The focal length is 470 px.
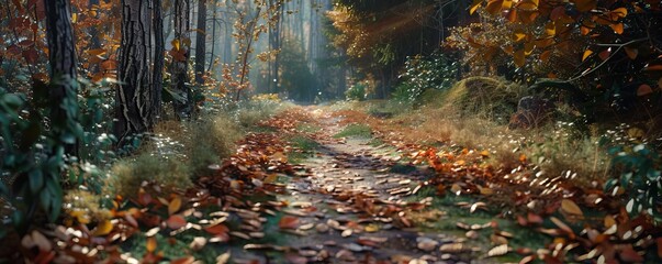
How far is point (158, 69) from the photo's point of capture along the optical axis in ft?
21.0

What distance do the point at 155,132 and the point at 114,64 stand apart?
1.51 meters

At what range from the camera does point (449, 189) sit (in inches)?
175

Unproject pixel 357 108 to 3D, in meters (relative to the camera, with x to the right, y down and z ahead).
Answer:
(1.14, -1.02, 20.38)

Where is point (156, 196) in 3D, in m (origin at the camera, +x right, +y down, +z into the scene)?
(-1.29, 0.47, 3.49)

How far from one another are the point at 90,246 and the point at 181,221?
1.74ft

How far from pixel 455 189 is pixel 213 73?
38.1 feet

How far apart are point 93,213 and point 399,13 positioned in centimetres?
1563

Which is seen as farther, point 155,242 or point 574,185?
point 574,185

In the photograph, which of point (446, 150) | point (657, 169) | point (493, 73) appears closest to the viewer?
point (657, 169)

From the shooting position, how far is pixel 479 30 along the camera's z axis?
12.6m

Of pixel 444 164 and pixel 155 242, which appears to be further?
pixel 444 164

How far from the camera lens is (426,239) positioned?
328cm

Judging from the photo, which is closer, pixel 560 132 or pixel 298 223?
pixel 298 223

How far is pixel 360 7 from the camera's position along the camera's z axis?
17516mm

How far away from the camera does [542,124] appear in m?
7.15

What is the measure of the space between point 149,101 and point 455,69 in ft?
36.5

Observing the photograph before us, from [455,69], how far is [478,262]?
12.4 m

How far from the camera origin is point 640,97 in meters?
5.62

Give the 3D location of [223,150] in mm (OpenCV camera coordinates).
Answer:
(-1214, 204, 5332)

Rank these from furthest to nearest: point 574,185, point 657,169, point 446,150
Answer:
point 446,150 → point 574,185 → point 657,169

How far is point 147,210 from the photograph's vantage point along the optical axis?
3.32 meters

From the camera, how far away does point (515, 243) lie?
10.5 feet
